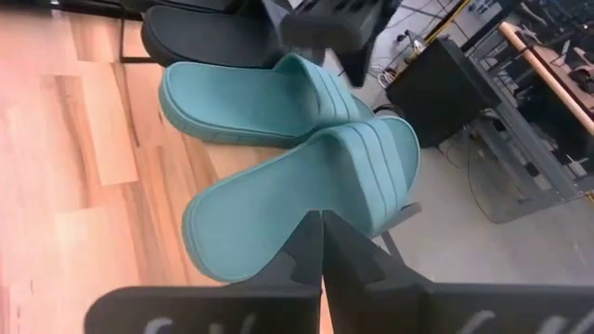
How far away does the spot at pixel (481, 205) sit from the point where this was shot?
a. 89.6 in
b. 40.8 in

a. 89.6 in

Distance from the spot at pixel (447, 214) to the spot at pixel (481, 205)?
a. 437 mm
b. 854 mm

a. 437 mm

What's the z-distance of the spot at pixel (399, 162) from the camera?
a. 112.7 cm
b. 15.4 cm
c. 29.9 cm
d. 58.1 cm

c. 29.9 cm

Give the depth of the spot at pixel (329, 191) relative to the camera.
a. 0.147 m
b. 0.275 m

b. 0.275 m

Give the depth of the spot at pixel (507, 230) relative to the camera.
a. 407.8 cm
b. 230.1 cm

b. 230.1 cm

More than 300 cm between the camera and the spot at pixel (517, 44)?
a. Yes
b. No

b. No

